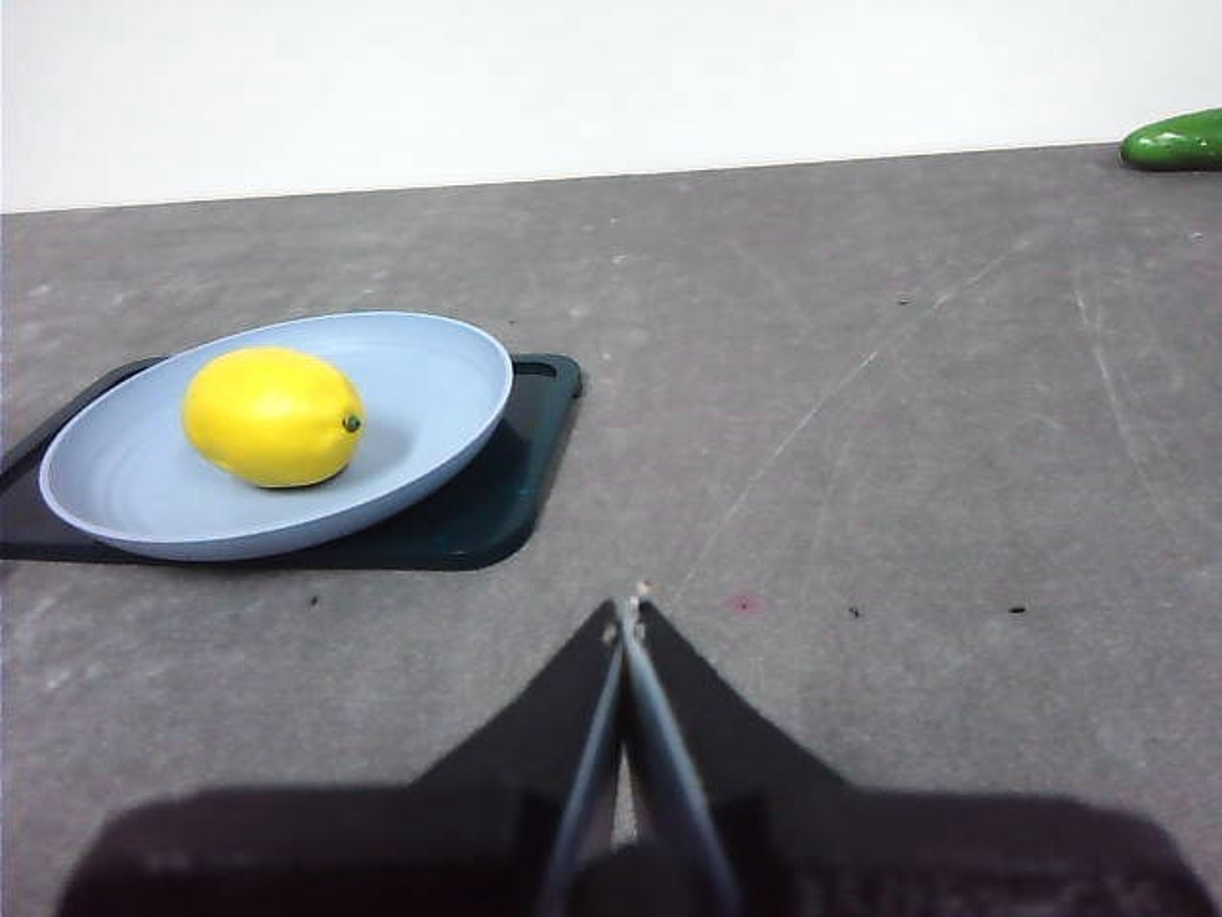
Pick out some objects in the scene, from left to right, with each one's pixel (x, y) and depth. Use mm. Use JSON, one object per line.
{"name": "light blue plate", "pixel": [123, 472], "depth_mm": 384}
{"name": "black tray", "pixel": [491, 505], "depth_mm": 352}
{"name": "green cucumber", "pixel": [1190, 140], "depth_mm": 606}

